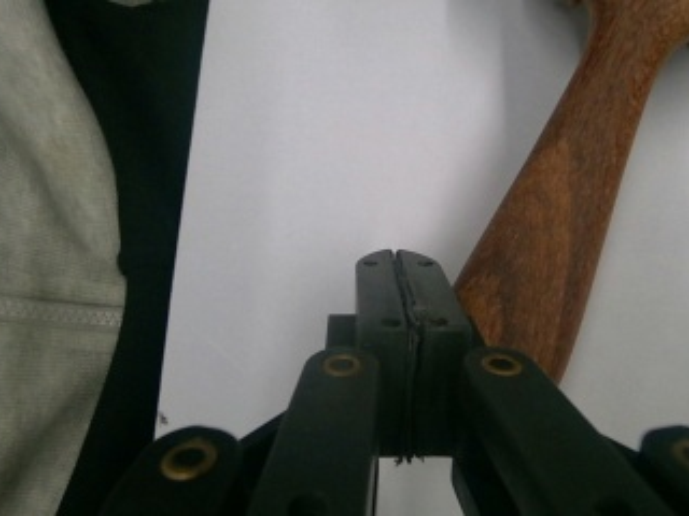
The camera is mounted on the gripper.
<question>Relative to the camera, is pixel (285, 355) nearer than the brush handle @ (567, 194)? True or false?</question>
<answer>false</answer>
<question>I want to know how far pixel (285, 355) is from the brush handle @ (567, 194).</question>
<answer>Best guess: 80 mm.</answer>
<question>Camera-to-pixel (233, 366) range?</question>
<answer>Close to 126 mm.</answer>
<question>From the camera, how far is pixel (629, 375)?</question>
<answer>Roughly 118 mm.</answer>
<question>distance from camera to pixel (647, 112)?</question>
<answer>About 131 mm.</answer>
